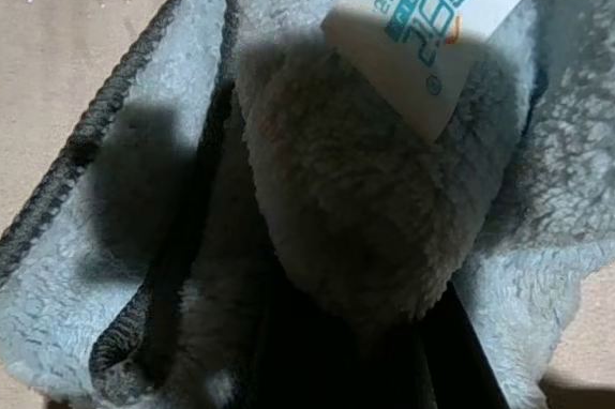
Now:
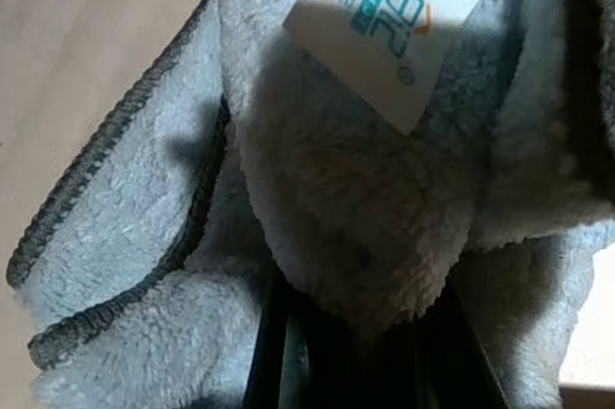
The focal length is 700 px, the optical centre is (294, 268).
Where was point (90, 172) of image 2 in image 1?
moved
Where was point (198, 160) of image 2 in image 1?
moved
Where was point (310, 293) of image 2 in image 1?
on the gripper
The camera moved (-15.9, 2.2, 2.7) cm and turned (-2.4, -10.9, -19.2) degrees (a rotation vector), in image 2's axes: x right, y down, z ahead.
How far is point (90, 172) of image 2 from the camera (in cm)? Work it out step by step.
In image 1: it moved, so can't triangulate
Estimated depth: about 11.6 cm
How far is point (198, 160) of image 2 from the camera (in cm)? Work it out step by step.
In image 1: it moved, so can't triangulate
Estimated depth: about 11.7 cm
